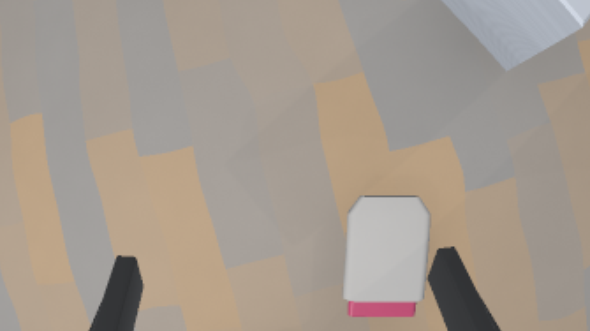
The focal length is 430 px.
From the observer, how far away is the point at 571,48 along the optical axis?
146 millimetres

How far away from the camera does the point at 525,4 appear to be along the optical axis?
106mm

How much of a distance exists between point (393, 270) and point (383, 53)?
7.8 centimetres

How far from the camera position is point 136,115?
163mm

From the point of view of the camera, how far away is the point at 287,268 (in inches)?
6.22

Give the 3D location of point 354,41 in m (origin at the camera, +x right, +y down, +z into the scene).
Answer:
(0.023, -0.046, 0.155)

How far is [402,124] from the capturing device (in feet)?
0.504

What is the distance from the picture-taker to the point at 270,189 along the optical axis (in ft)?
0.519

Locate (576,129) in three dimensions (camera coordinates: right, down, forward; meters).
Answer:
(0.113, -0.010, 0.147)

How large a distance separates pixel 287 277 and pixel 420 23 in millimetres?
107

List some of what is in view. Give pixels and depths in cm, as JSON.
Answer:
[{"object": "plug", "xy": [386, 256], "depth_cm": 14.5}]

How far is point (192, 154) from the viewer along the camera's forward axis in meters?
0.161

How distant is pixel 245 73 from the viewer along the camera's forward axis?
159 mm
